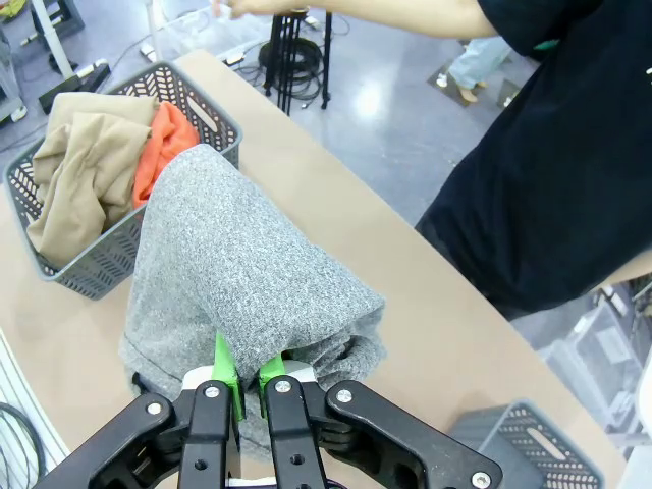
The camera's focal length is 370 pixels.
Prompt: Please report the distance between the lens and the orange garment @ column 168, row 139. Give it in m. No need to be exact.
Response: approx. 0.43 meters

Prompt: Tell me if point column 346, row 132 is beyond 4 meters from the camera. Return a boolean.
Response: false

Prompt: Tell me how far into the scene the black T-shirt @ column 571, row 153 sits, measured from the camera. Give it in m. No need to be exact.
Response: approx. 0.35 meters

